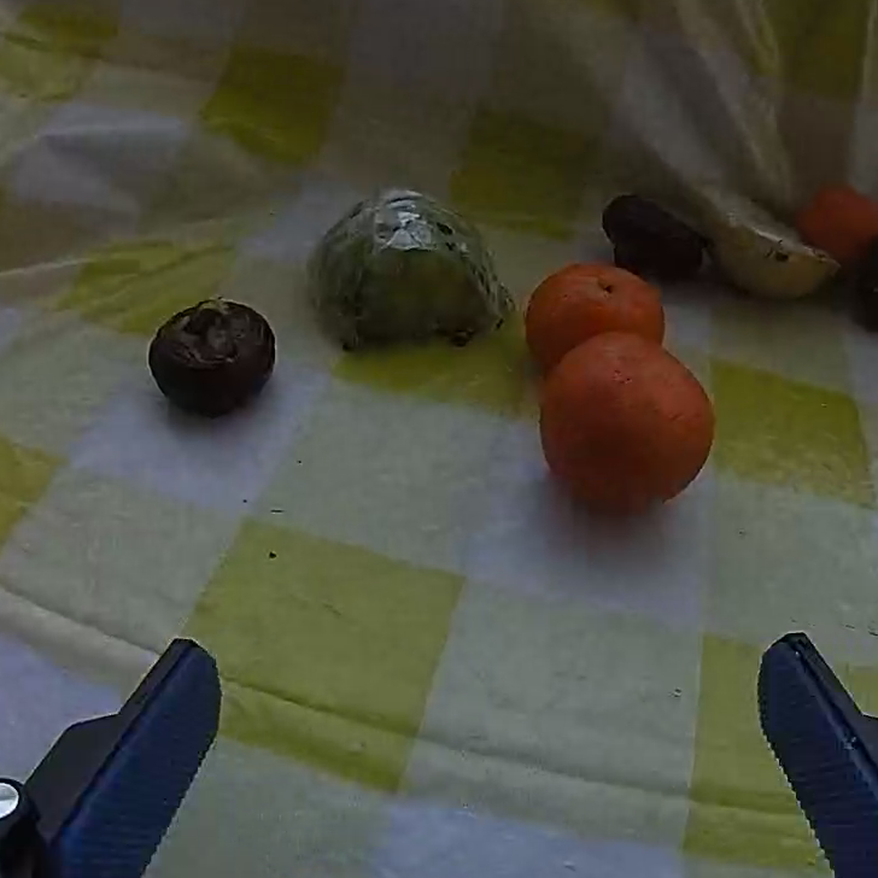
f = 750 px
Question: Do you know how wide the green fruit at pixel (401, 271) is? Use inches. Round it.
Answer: about 2 inches

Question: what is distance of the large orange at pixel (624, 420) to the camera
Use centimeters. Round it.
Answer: about 17 centimeters

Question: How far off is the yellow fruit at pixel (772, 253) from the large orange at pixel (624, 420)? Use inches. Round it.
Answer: about 5 inches

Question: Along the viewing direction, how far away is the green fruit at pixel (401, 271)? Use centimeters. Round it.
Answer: about 22 centimeters

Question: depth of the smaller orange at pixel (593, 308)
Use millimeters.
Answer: about 207 millimeters

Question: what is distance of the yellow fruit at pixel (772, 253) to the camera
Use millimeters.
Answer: about 247 millimeters

